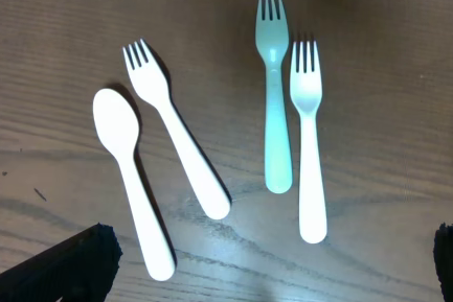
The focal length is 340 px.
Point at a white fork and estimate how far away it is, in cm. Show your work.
Location: (306, 67)
Opposite edges: (304, 57), (311, 242)
Size in pixels = sqrt((311 - 304)^2 + (242 - 57)^2) = 185 px
Physical size: about 15.2 cm
Depth = focal length * physical size / size in pixels = 340 * 15.2 / 185 = 27.9 cm
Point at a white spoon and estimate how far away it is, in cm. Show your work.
Location: (117, 126)
Opposite edges: (107, 88), (157, 280)
Size in pixels = sqrt((157 - 107)^2 + (280 - 88)^2) = 198 px
Physical size: about 16.0 cm
Depth = focal length * physical size / size in pixels = 340 * 16.0 / 198 = 27.5 cm
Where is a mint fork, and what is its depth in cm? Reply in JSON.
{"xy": [271, 18], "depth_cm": 27.1}
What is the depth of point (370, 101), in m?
0.28
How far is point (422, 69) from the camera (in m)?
0.28
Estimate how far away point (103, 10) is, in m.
0.28
